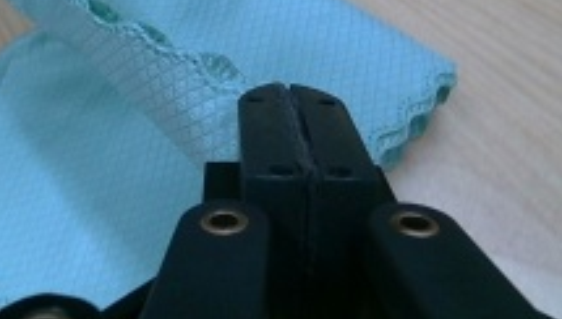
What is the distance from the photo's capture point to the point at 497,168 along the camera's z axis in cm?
17.0

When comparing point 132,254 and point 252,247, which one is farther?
point 132,254

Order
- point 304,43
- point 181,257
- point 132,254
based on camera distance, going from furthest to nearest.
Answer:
point 304,43 > point 132,254 > point 181,257

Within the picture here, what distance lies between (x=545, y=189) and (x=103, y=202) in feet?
0.415

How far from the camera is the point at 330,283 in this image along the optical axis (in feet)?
0.262

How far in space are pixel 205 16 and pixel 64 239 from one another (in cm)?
8.1

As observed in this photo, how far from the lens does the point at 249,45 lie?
179mm

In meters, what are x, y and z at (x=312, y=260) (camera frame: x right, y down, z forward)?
(0.004, 0.013, 0.079)

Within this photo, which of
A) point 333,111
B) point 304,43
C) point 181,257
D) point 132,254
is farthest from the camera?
point 304,43

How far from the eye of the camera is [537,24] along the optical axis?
0.637 feet

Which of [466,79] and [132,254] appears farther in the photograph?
[466,79]

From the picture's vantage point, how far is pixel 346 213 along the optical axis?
0.254ft

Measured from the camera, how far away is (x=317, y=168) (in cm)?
7.8

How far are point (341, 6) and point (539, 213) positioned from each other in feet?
0.282

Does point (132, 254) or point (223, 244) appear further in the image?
point (132, 254)

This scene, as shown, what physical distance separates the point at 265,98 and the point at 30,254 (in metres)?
0.098

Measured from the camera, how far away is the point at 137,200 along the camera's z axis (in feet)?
0.537

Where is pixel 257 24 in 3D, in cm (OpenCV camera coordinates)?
(-0.8, -4.4, 18.2)

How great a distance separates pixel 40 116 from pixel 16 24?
44 millimetres

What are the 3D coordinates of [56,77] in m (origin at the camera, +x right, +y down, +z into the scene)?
(-0.075, -0.027, 0.183)

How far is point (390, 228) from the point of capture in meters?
0.072

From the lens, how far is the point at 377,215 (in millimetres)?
75

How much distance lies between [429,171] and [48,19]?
113mm
